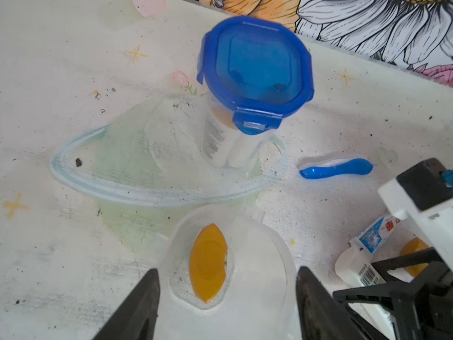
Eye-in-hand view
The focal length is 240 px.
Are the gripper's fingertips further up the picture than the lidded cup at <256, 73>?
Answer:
No.
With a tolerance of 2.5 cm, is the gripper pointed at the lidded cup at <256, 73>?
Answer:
no
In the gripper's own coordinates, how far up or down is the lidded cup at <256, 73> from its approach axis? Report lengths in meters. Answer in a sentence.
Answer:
The up/down move of the end effector in its own frame that lines it up with the lidded cup at <256, 73> is 0.057 m up.
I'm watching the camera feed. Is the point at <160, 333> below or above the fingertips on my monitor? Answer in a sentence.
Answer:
In the image, the point at <160, 333> is below the fingertips.
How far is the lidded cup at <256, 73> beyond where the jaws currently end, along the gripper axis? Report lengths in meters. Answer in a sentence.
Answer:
In the pointing direction, the distance still to close between the jaws and the lidded cup at <256, 73> is 0.113 m.
